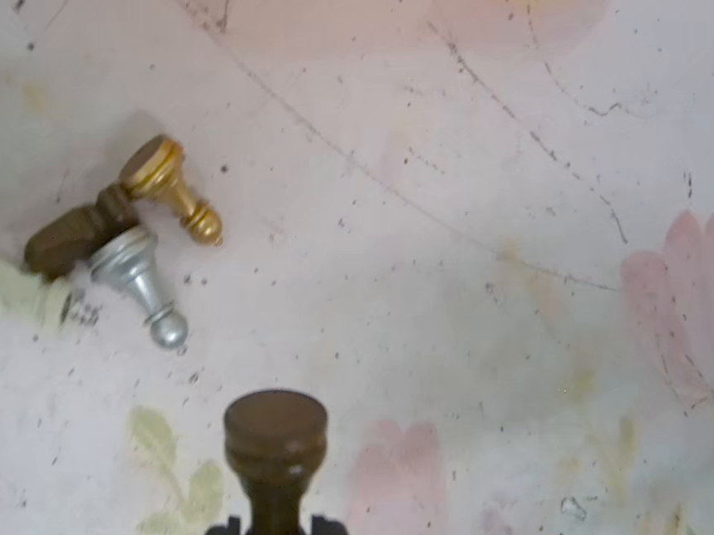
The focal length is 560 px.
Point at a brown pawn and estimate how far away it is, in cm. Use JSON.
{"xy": [276, 422], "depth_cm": 8.7}
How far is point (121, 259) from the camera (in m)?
0.180
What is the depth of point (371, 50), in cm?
24.0
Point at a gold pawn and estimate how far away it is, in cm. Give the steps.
Location: (154, 173)
Opposite edges: (133, 156), (216, 212)
Span in pixels = sqrt((216 - 133)^2 + (212 - 156)^2) = 100 px
Physical span ≈ 3.5 cm
Distance from the camera = focal length * physical span / span in pixels = 560 * 3.5 / 100 = 19.6 cm
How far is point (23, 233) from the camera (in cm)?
19.1
